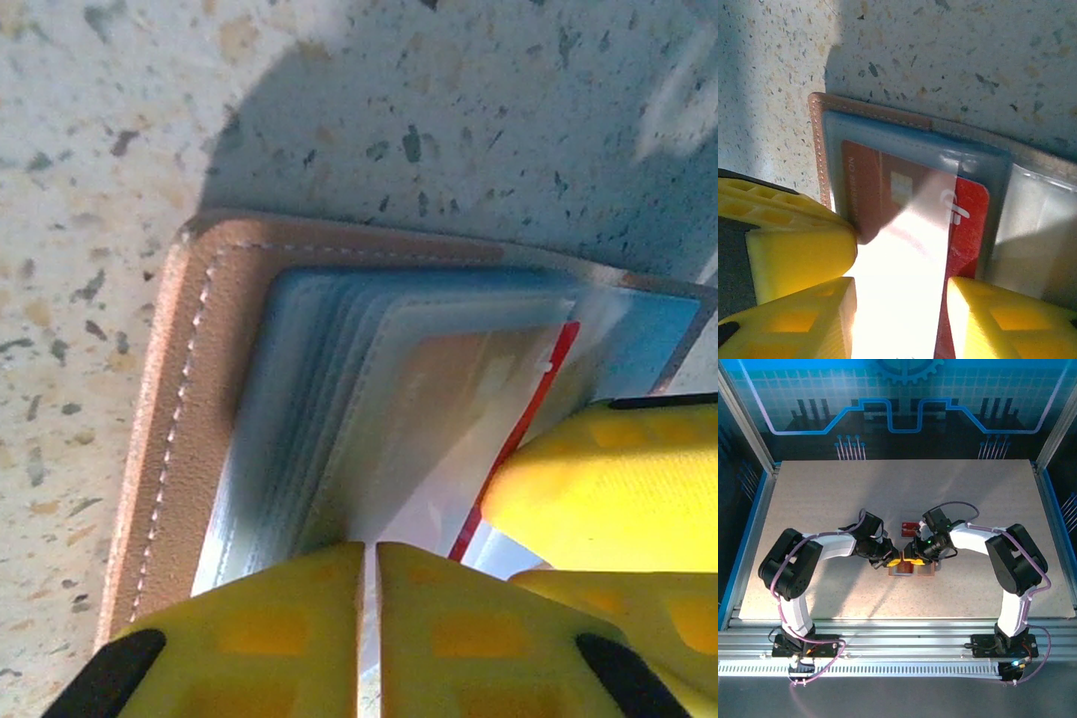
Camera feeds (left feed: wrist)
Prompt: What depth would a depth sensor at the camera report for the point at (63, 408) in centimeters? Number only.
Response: 6.2

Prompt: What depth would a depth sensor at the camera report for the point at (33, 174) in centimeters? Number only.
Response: 4.9

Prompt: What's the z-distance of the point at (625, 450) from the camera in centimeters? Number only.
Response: 12.2

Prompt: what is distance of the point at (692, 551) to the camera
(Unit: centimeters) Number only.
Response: 12.4

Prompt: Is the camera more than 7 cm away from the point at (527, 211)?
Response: Yes.

